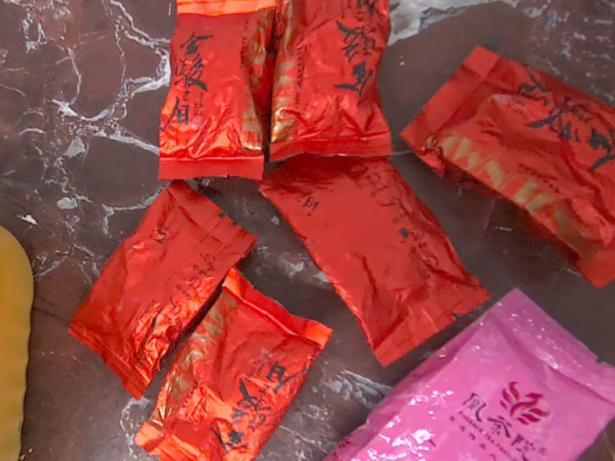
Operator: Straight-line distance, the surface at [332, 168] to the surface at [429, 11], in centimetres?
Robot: Around 9.4 centimetres.
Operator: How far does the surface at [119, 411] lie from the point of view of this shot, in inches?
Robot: Looks like 10.7 inches.
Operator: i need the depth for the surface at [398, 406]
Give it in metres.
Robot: Maybe 0.240 metres.
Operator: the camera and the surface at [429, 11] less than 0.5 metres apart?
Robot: Yes
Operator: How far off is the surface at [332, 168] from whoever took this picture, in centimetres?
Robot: Around 27.9 centimetres.
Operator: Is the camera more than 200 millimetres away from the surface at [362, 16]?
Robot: Yes
